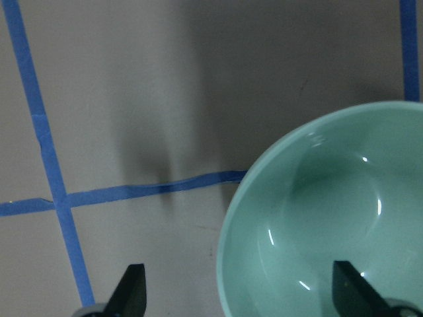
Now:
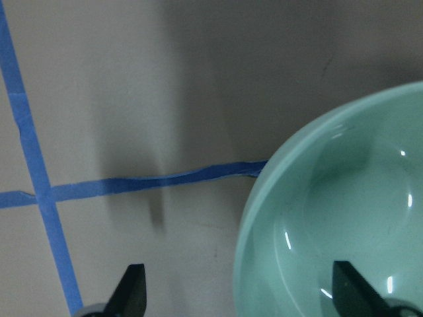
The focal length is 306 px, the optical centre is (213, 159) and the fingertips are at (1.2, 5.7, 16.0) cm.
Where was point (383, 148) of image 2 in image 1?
[354, 157]
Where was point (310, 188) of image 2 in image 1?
[290, 192]
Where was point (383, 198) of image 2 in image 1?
[357, 201]
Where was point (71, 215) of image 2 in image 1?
[84, 219]
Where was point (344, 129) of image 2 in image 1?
[318, 140]
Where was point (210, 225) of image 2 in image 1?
[205, 227]
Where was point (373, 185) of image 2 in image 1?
[347, 190]
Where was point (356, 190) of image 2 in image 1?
[334, 194]
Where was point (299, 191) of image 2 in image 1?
[280, 195]
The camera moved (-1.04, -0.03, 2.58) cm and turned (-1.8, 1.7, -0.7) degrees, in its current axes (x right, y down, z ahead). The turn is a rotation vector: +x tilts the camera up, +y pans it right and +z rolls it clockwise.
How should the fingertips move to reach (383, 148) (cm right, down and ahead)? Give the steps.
In image 1: (354, 157)
Lens distortion: small
Corrected for the turn = (354, 157) rotated by (1.8, -1.7, 0.7) degrees = (343, 149)
Shift in x = 343 − 383 = -40 px
Pixels from centre = 343 − 213 = 130 px
Depth = (focal length × move right − pixels from centre × move ahead) / shift = (306 × (-1.04) − 130 × 2.58) / (-40) = (-318.24 − 335.4) / (-40) = -653.64 / (-40) = 16.3 cm
Right of the camera = (x − centre x) × depth / focal length = (383 − 213) × 16.3 / 306 = 9.1 cm
Down from the camera = (y − centre y) × depth / focal length = (148 − 159) × 16.3 / 306 = -0.6 cm
From the fingertips = (right, down, depth) − fingertips = (9.1, -0.6, 16.3) − (1.2, 5.7, 16.0) = (7.9, -6.3, 0.3) cm
Would closing now pinch that exact spot? no
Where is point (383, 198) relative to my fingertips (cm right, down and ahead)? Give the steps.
In image 1: (357, 201)
Lens distortion: small
Corrected for the turn = (357, 201) rotated by (1.8, -1.7, 0.7) degrees = (345, 192)
Shift in x = 345 − 383 = -38 px
Pixels from centre = 345 − 213 = 132 px
Depth = (focal length × move right − pixels from centre × move ahead) / shift = (306 × (-1.04) − 132 × 2.58) / (-38) = (-318.24 − 340.56) / (-38) = -658.8 / (-38) = 17.3 cm
Right of the camera = (x − centre x) × depth / focal length = (383 − 213) × 17.3 / 306 = 9.6 cm
Down from the camera = (y − centre y) × depth / focal length = (198 − 159) × 17.3 / 306 = 2.2 cm
From the fingertips = (right, down, depth) − fingertips = (9.6, 2.2, 17.3) − (1.2, 5.7, 16.0) = (8.4, -3.5, 1.3) cm
Would closing now pinch that exact spot? no
